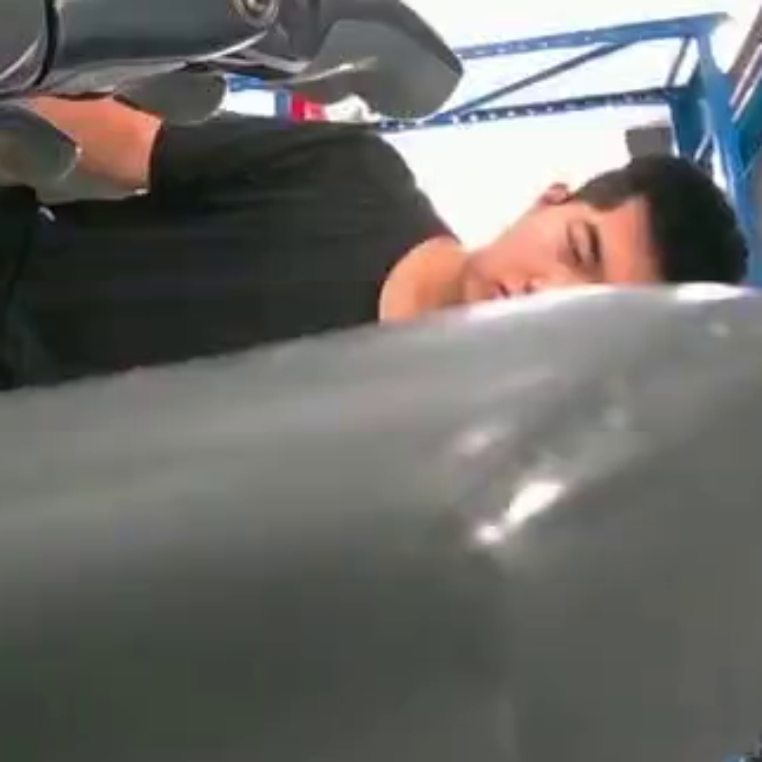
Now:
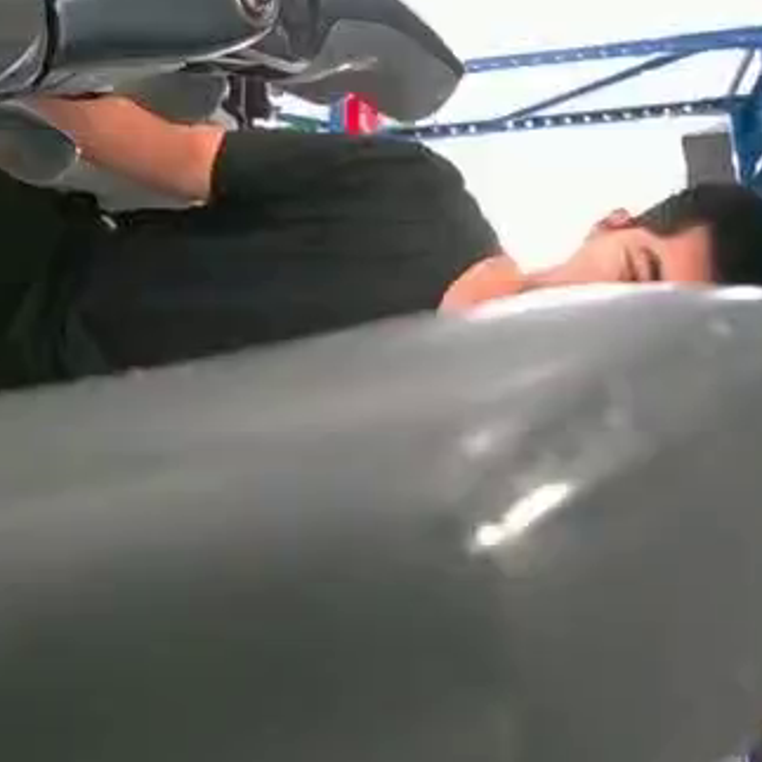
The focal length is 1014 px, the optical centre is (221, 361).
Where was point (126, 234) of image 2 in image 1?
[66, 227]
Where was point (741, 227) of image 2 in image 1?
[675, 198]
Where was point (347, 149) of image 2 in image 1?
[287, 137]
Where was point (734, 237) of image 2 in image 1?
[668, 206]
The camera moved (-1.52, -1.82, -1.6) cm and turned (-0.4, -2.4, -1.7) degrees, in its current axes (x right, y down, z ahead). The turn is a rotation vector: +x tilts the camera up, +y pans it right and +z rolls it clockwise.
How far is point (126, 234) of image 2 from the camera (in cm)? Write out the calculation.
Same point in image 1: (66, 227)
Lens distortion: small
With the camera's turn undone = (66, 227) rotated by (0.4, 2.4, 1.7) degrees = (113, 217)
Parallax in y = 217 - 234 = -17 px
Pixels from centre = 217 - 361 = -144 px
Depth = (focal length × move down - pixels from centre × move ahead) / parallax = (1014 × (-1.82) - (-144) × (-1.6)) / (-17) = (-1845.48 - 230.4) / (-17) = -2075.88 / (-17) = 122.1 cm
